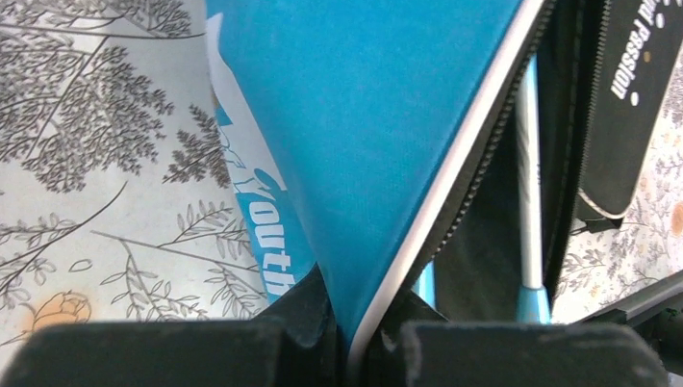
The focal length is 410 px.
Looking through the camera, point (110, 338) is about 1.3 in away.
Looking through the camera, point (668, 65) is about 13.8 in away.
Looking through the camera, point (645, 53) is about 12.5 in away.
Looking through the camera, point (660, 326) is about 16.3 in away.
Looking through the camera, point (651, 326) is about 16.4 in away.
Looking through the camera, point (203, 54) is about 7.0 in away.
